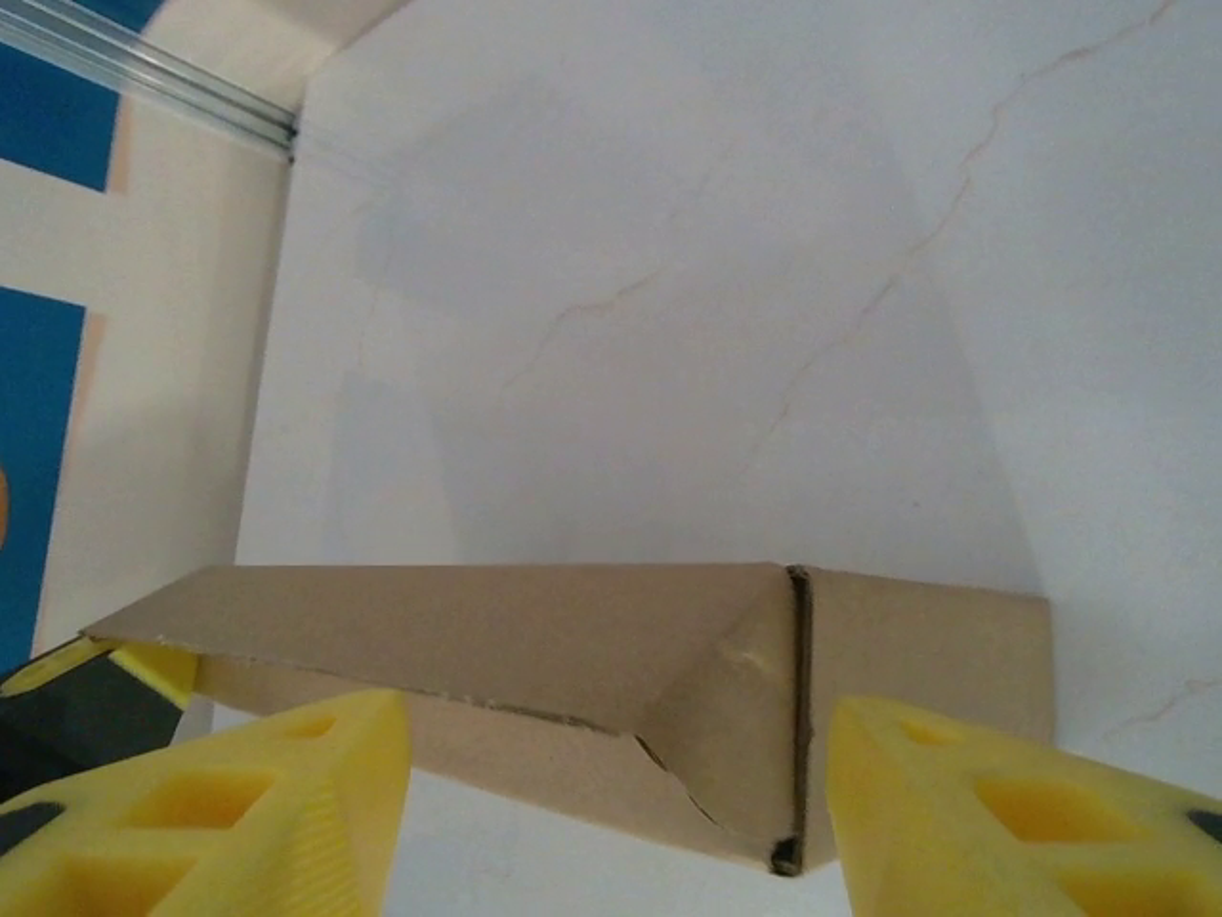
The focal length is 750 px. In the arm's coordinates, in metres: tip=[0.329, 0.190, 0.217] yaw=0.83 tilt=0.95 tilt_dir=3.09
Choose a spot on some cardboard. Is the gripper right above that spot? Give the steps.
Cardboard: at (652, 702)
Where the gripper would land: (708, 714)
Error right in the image ≈ -0.004 m
Error up in the image ≈ 0.002 m
Image right, in the arm's axes = (cos(yaw), sin(yaw)) = (cos(0.83), sin(0.83)) = (0.675, 0.738)
Image up, in the arm's axes = (-sin(yaw), cos(yaw)) = (-0.738, 0.675)
Move = error right * image right + error up * image up = -0.004 * (0.675, 0.738) + 0.002 * (-0.738, 0.675) = (-0.004, -0.002) m
Goal = tip + move = (0.329, 0.190) + (-0.004, -0.002) = (0.325, 0.188) m
Distance to move = sqrt((-0.004)^2 + (-0.002)^2) = 0.004 m
Lined up (within 0.02 m)? 0.004 < 0.02, so yes
